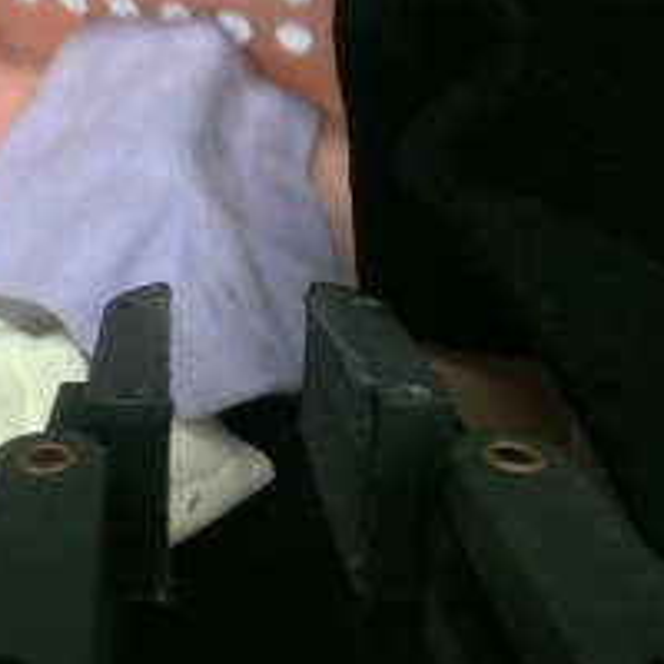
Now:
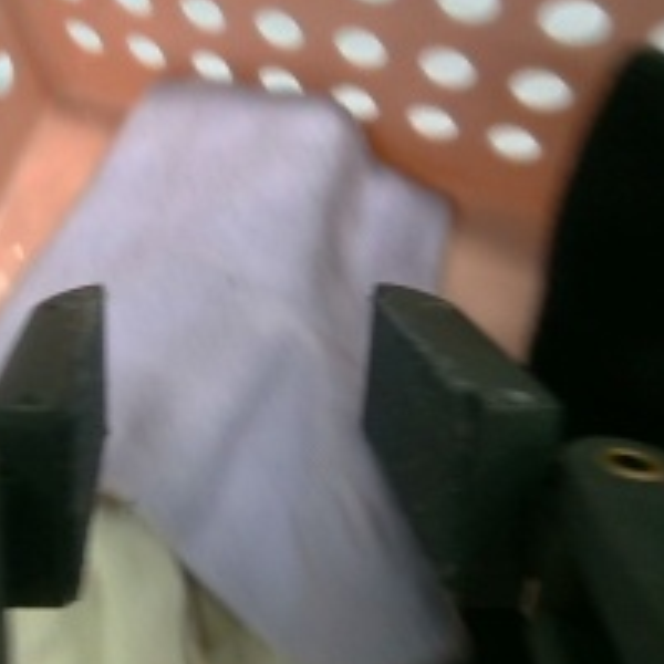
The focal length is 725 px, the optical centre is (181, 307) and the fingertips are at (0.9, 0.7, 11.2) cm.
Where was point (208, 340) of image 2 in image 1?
[112, 195]
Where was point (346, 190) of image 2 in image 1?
[229, 92]
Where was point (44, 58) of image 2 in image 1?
out of view
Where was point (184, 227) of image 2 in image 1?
[97, 120]
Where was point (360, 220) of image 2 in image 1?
[242, 117]
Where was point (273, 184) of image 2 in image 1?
[167, 82]
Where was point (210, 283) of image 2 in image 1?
[116, 156]
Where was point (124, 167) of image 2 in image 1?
[53, 87]
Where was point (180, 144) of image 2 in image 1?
[97, 63]
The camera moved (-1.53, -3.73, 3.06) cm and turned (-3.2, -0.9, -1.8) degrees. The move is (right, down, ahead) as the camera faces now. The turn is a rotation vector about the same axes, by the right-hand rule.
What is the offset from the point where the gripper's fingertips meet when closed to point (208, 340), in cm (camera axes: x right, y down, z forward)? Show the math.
Same point in image 1: (112, 195)
Lens distortion: small
Corrected for the turn = (112, 195) rotated by (3.2, 0.9, 1.8) degrees = (127, 151)
Shift in y = 151 − 340 = -189 px
Pixels from centre = 151 − 307 = -156 px
Depth = (focal length × move down − pixels from centre × move ahead) / shift = (725 × (-3.73) − (-156) × 3.06) / (-189) = (-2704.25 − (-477.36)) / (-189) = -2226.89 / (-189) = 11.8 cm
Right of the camera = (x − centre x) × depth / focal length = (208 − 181) × 11.8 / 725 = 0.4 cm
Down from the camera = (y − centre y) × depth / focal length = (340 − 307) × 11.8 / 725 = 0.5 cm
From the fingertips = (right, down, depth) − fingertips = (0.4, 0.5, 11.8) − (0.9, 0.7, 11.2) = (-0.5, -0.2, 0.6) cm
Between the fingers? yes
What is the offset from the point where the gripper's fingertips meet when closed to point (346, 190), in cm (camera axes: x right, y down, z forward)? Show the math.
Same point in image 1: (229, 92)
Lens distortion: small
Corrected for the turn = (229, 92) rotated by (3.2, 0.9, 1.8) degrees = (249, 49)
Shift in y = 49 − 190 = -141 px
Pixels from centre = 49 − 307 = -258 px
Depth = (focal length × move down − pixels from centre × move ahead) / shift = (725 × (-3.73) − (-258) × 3.06) / (-141) = (-2704.25 − (-789.48)) / (-141) = -1914.77 / (-141) = 13.6 cm
Right of the camera = (x − centre x) × depth / focal length = (346 − 181) × 13.6 / 725 = 3.1 cm
Down from the camera = (y − centre y) × depth / focal length = (190 − 307) × 13.6 / 725 = -2.2 cm
From the fingertips = (right, down, depth) − fingertips = (3.1, -2.2, 13.6) − (0.9, 0.7, 11.2) = (2.2, -2.9, 2.4) cm
Between the fingers? no
